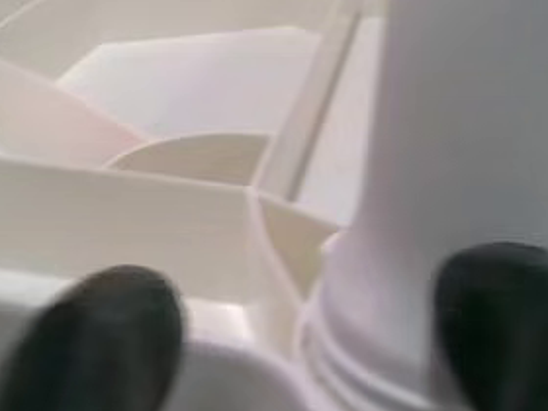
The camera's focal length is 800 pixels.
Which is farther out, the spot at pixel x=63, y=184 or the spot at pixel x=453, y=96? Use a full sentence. Comparing the spot at pixel x=63, y=184 with the spot at pixel x=453, y=96, the object at greater depth is the spot at pixel x=63, y=184.
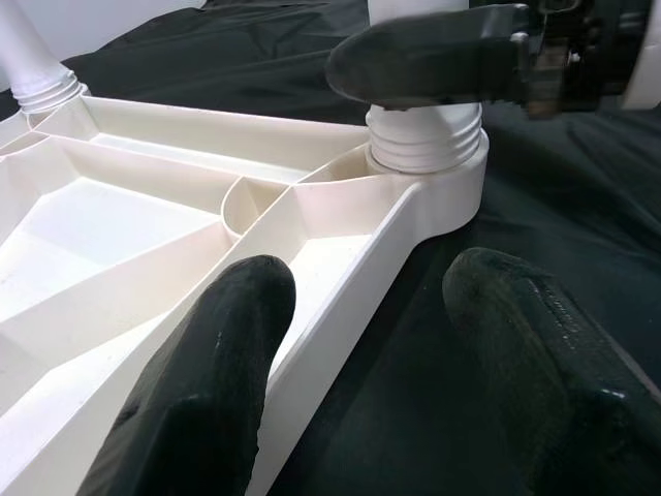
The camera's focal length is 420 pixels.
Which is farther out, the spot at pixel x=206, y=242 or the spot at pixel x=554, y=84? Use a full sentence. Comparing the spot at pixel x=206, y=242 with the spot at pixel x=554, y=84, the object at greater depth is the spot at pixel x=206, y=242.
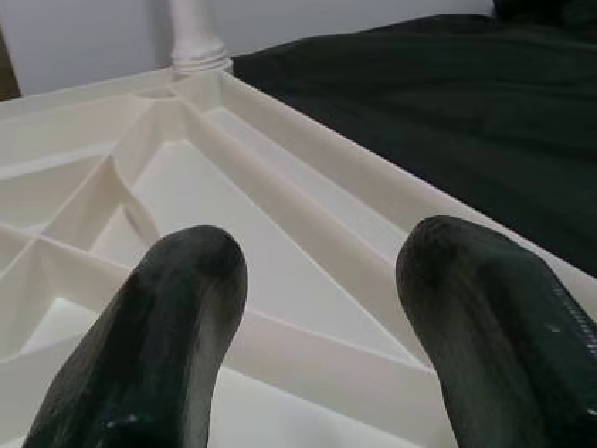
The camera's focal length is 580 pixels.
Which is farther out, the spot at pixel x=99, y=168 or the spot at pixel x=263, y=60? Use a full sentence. Comparing the spot at pixel x=99, y=168 with the spot at pixel x=263, y=60, the object at greater depth is the spot at pixel x=263, y=60.
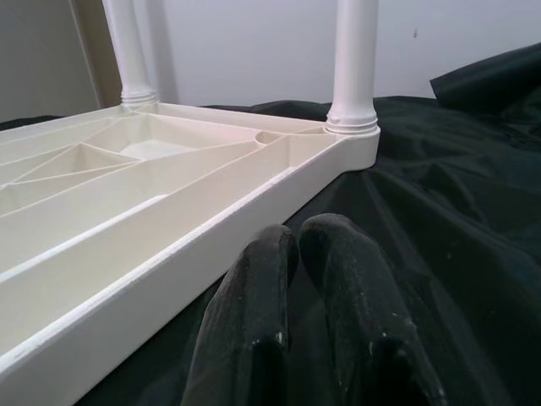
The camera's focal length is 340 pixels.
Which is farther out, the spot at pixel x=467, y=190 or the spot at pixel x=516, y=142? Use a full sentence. Comparing the spot at pixel x=467, y=190 with the spot at pixel x=516, y=142, the object at greater depth is the spot at pixel x=516, y=142.
